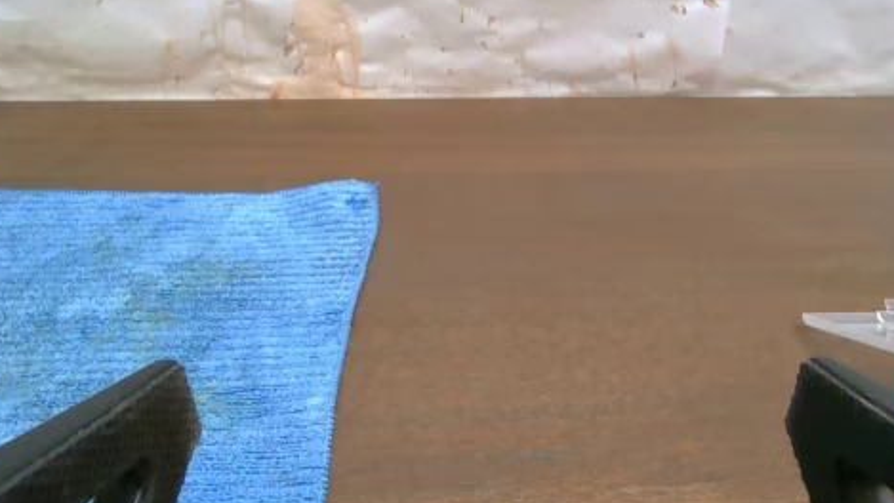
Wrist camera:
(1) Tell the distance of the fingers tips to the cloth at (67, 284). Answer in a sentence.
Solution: The cloth sits 36.6 cm from the gripper's fingertips.
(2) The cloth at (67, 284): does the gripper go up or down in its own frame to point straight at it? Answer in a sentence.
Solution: Move down.
